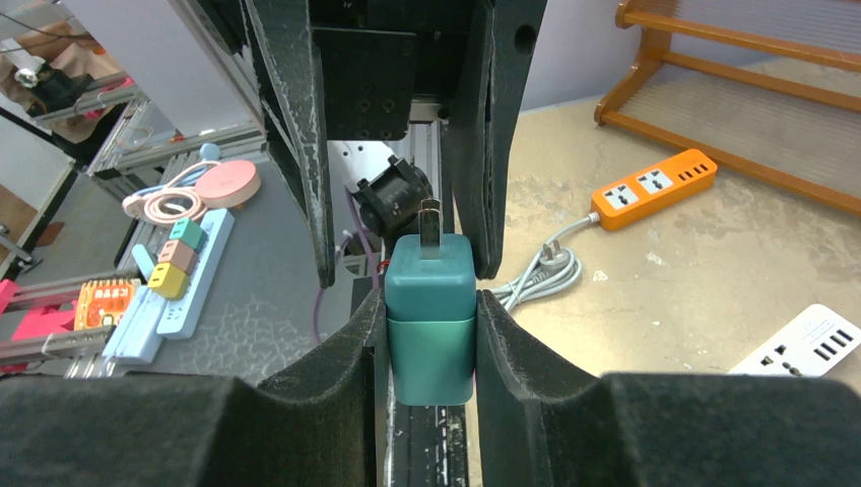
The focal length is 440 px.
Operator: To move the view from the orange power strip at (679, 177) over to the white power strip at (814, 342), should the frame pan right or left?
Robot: right
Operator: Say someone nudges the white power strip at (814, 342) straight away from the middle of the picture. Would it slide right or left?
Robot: right
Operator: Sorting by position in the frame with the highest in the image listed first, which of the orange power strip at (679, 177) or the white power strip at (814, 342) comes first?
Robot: the orange power strip
